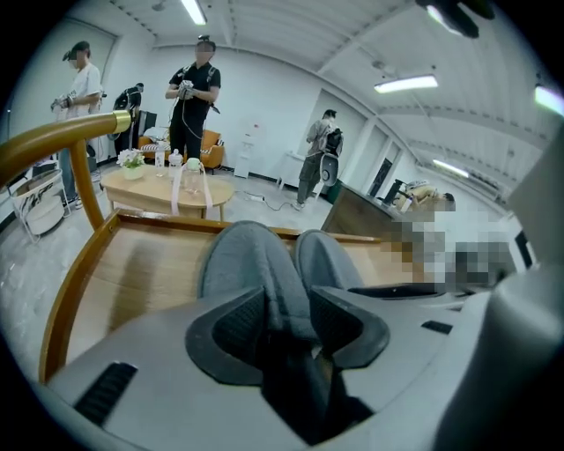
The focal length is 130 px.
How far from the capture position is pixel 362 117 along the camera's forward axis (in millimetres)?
2649

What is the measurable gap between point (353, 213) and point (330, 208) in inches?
95.52

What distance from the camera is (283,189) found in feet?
9.296

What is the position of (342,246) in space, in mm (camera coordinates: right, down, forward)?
(116, 46, 259)

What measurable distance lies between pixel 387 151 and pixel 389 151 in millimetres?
316

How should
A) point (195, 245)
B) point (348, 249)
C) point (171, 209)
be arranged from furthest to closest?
1. point (171, 209)
2. point (348, 249)
3. point (195, 245)

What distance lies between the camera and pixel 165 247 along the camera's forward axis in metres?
0.125

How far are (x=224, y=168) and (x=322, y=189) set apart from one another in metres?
2.465

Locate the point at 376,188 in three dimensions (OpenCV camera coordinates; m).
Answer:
(3.190, -1.227, 4.079)

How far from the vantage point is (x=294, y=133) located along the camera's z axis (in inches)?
101.85

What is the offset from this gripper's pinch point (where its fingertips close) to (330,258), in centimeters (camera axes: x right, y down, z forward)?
(5.0, -0.9, 5.2)

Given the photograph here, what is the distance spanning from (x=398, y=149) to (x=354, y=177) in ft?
6.824

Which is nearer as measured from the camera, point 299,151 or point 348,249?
point 348,249

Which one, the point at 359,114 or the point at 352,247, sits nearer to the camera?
the point at 352,247

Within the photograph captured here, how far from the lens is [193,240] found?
0.492ft

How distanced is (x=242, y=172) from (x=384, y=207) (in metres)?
2.694

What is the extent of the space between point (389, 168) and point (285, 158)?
366.4 centimetres

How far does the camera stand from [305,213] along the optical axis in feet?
7.085

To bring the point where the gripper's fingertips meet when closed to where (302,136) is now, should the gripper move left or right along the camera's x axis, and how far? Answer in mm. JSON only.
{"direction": "right", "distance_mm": 370}

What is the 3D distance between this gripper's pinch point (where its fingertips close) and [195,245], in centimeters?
12.9

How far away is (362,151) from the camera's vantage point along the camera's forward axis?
3.088 meters

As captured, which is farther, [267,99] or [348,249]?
[267,99]

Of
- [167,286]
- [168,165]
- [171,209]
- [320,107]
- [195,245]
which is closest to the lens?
[167,286]

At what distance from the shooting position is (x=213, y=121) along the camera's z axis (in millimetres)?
2131

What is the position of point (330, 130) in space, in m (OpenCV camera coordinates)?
(0.637, -1.316, 1.607)

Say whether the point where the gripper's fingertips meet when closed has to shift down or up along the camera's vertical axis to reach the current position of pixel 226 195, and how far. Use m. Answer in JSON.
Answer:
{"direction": "up", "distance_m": 0.231}

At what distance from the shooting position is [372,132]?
2917 millimetres
